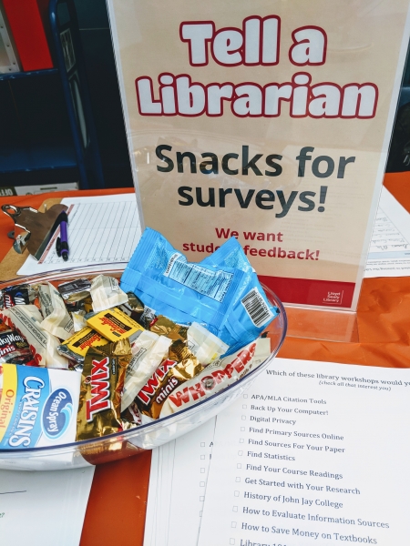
How long is the white candy wrapper at (217, 376), measured along its longest visible side?
a) 4.6 centimeters
b) 8.8 centimeters
c) 16.7 centimeters
=> b
The purple pen — how wide is it in reality in centimetres?
=> 1.1 centimeters
Seen from the camera, which is farther off, the white candy wrapper at (217, 376) or the purple pen?
a) the purple pen
b) the white candy wrapper
=> a
Compute the norm of the vector from the white candy wrapper at (217, 376) to the brown candy wrapper at (103, 390).
a) 1.7 centimeters
b) 15.6 centimeters
c) 3.6 centimeters
d) 7.5 centimeters
=> d
